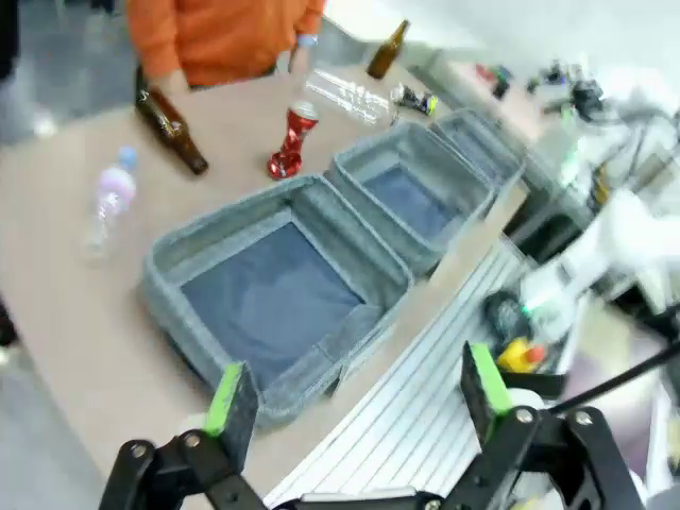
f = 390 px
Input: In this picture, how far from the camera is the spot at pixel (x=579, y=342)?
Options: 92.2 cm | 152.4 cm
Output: 92.2 cm
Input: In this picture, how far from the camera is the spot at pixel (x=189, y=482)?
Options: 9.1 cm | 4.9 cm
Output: 9.1 cm
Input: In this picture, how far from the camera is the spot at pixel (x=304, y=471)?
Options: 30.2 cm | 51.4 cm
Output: 51.4 cm
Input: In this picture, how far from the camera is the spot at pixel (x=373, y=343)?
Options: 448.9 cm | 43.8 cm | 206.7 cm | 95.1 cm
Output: 43.8 cm
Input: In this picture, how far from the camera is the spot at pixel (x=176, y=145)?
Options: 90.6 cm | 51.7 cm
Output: 51.7 cm
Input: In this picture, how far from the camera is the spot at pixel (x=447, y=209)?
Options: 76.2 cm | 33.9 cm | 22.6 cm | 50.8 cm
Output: 76.2 cm
